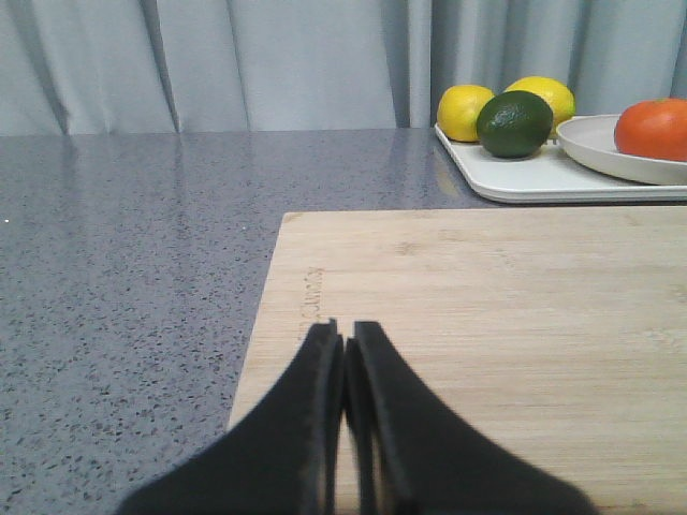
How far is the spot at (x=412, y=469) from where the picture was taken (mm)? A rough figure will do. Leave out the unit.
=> 64
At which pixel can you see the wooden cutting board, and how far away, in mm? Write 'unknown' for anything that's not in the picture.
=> (x=483, y=289), 274 millimeters
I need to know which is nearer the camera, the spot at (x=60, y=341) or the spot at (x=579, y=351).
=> spot at (x=579, y=351)
